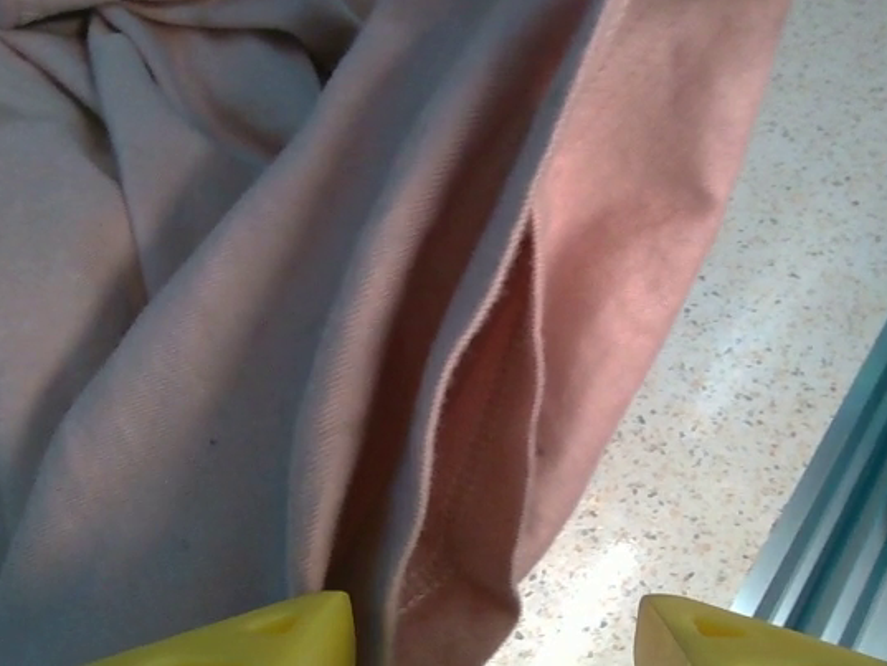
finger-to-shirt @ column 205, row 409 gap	7 centimeters
